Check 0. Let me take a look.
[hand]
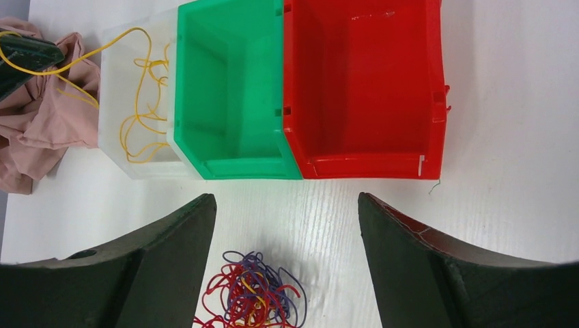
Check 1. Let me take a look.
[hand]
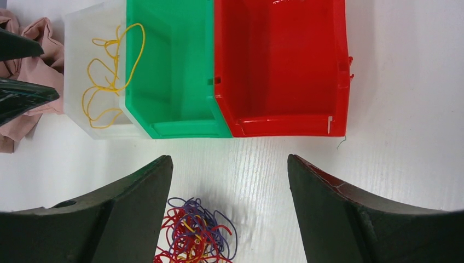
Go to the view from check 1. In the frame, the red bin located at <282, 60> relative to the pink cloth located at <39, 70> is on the right.
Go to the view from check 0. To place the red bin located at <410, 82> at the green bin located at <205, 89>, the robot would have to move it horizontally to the left in the image.
